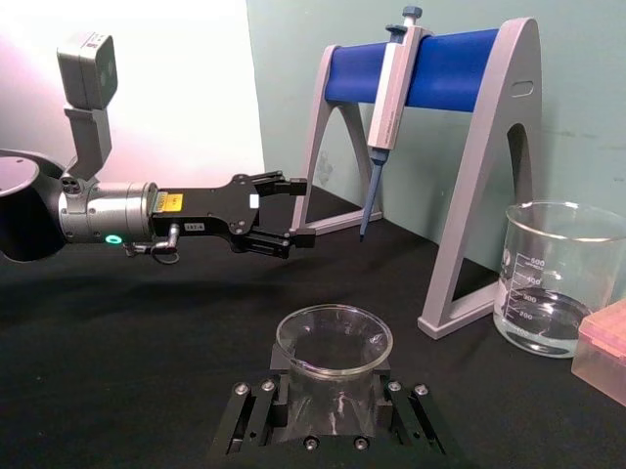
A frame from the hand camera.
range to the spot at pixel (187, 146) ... 100.9 centimetres
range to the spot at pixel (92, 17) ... 83.1 centimetres
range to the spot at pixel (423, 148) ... 54.5 centimetres
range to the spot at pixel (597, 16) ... 32.4 centimetres
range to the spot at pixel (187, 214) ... 34.5 centimetres
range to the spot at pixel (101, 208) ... 33.2 centimetres
